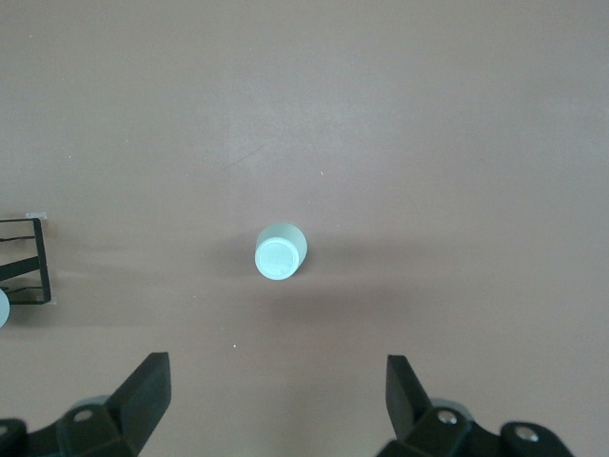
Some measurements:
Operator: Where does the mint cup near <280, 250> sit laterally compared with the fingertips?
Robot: 0.8 inches to the left
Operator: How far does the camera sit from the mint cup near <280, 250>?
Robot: 18.4 inches
